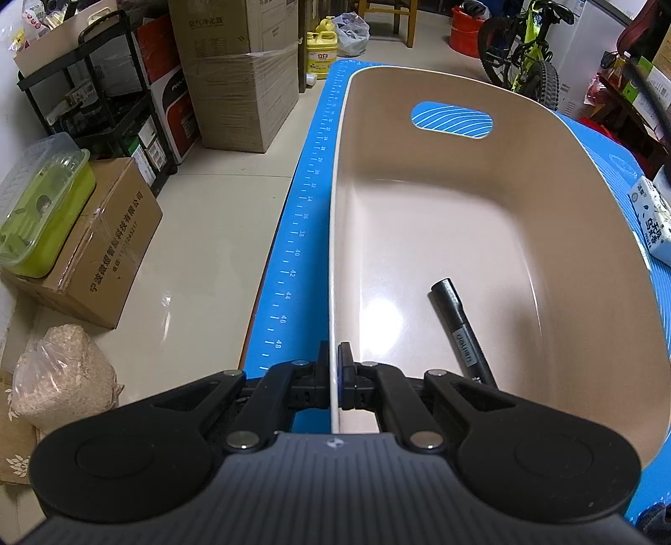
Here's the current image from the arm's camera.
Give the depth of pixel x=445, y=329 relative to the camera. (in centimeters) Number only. 22.9
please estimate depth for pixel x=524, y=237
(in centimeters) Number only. 27.0
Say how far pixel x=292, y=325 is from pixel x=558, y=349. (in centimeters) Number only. 22.2
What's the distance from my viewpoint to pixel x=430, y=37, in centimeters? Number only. 171.5
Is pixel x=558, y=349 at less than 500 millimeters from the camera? Yes.
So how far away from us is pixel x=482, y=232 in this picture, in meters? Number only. 0.279
